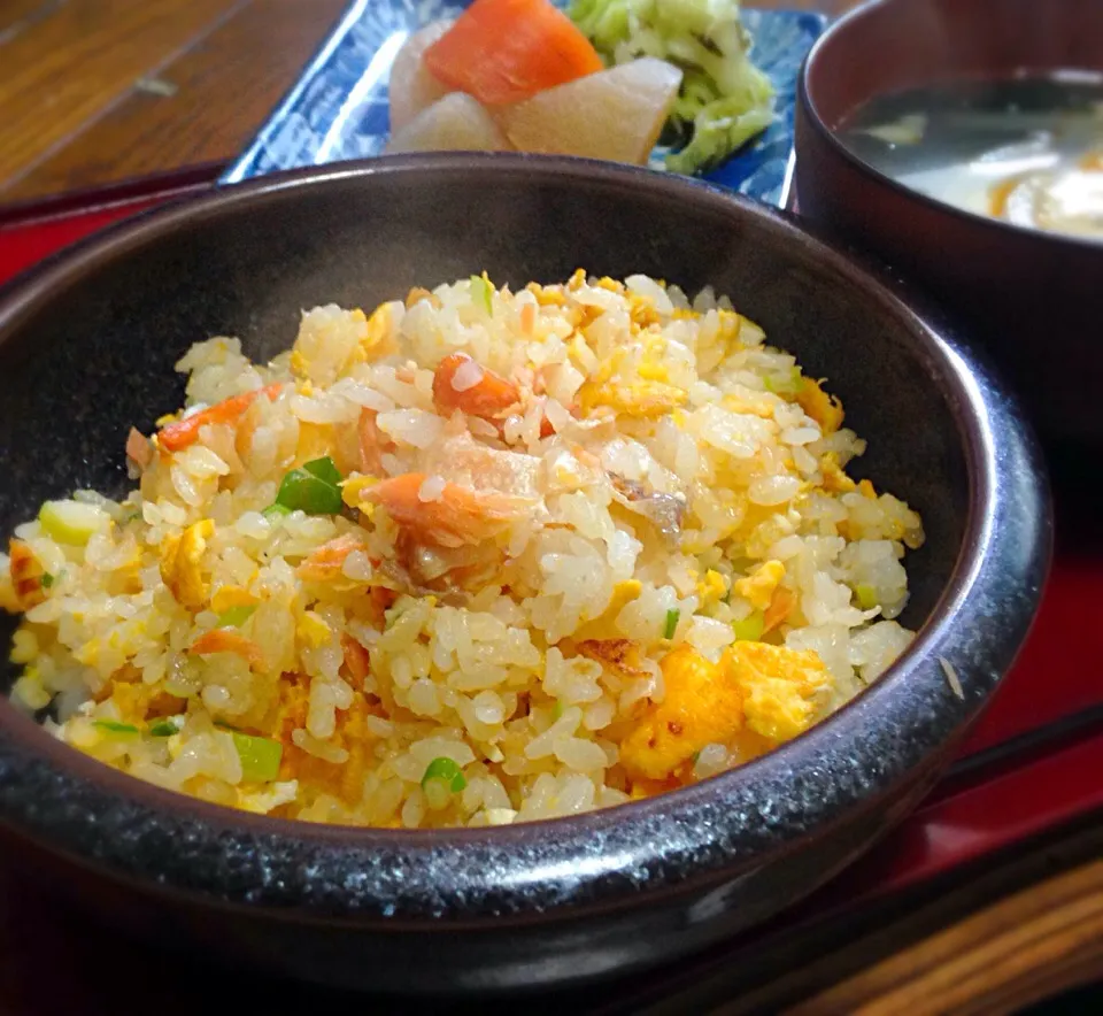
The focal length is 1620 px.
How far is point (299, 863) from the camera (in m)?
0.182
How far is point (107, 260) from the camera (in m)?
0.262
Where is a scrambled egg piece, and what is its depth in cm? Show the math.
Pixel: (724, 706)
Endpoints: (621, 749), (823, 664)
Apparent span = √((823 − 621)² + (749 − 664)²) = 219 px
Physical span ≈ 3.0 cm
Distance = focal length × physical span ÷ apparent span = 1620 × 3.0 ÷ 219 = 22.2 cm
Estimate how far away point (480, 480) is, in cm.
23.5
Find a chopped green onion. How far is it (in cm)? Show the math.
Pixel: (311, 489)
Endpoints: (272, 506), (340, 479)
Apparent span = √((340 − 272)² + (506 − 479)²) = 73 px
Physical span ≈ 1.1 cm
Distance = focal length × physical span ÷ apparent span = 1620 × 1.1 ÷ 73 = 24.4 cm
